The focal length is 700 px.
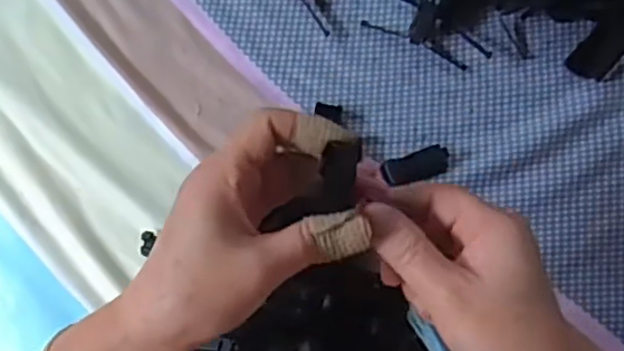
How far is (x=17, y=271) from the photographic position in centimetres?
51.4

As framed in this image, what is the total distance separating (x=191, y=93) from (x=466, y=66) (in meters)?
0.208

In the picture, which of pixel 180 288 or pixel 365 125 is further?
pixel 365 125

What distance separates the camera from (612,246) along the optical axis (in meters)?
0.511

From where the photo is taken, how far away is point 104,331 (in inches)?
11.44

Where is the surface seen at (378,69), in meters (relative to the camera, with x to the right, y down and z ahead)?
(0.049, -0.079, 0.535)

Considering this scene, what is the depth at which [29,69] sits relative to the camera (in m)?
0.530

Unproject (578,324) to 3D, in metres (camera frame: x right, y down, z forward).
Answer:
(0.188, 0.106, 0.500)

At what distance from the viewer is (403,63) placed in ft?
1.755

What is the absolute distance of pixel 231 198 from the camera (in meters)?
0.290

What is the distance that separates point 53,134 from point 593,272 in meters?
0.412

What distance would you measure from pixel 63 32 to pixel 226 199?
1.031 ft

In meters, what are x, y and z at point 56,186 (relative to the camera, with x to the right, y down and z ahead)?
(-0.196, 0.008, 0.522)

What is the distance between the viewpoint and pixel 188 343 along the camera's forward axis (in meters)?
0.290

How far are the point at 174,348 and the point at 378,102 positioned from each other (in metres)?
0.294

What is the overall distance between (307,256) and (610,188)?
1.023 ft

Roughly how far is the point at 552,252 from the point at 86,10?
39.4 centimetres

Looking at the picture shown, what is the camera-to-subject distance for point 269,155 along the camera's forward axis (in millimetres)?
309

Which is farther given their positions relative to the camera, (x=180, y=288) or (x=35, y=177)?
(x=35, y=177)

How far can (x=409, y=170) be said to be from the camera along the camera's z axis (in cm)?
50.8
